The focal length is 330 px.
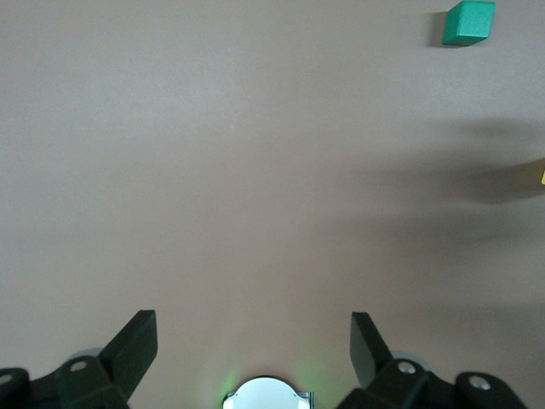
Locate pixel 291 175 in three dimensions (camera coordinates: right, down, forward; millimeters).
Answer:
(30, -60, 602)

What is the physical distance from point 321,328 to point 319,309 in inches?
1.69

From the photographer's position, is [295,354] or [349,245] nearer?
[349,245]

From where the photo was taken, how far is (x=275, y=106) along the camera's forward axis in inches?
22.65

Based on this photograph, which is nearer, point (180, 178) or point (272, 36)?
point (272, 36)

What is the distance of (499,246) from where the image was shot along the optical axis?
61.6 centimetres

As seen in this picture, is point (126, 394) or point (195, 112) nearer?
point (126, 394)

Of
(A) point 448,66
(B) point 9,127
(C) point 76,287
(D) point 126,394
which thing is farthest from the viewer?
(C) point 76,287

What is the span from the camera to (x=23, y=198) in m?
0.637

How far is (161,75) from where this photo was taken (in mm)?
572

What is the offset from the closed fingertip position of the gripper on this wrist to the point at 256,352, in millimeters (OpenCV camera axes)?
(-28, 242, 530)

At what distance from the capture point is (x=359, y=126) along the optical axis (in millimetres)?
577

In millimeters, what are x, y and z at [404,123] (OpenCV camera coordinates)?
(226, -147, 572)

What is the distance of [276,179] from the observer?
605mm

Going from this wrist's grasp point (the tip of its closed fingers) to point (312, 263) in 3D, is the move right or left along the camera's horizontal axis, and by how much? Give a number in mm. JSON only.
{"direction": "right", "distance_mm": 84}

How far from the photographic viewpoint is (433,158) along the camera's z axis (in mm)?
584

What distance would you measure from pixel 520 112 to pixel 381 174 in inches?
9.90

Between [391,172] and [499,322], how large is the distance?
0.381 m

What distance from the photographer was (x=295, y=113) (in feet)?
1.892

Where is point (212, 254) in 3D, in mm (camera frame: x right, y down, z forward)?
(-122, 90, 646)

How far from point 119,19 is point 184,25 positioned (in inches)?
4.38

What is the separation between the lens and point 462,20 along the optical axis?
0.490 meters

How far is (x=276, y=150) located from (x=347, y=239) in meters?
0.215

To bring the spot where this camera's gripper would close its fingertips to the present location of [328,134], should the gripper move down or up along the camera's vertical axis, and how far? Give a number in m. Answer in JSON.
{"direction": "up", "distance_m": 0.193}

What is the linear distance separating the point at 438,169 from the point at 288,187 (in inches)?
10.64

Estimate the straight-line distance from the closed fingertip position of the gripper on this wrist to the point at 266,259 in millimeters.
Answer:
480

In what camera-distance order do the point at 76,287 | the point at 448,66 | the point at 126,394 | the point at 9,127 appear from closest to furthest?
1. the point at 126,394
2. the point at 448,66
3. the point at 9,127
4. the point at 76,287
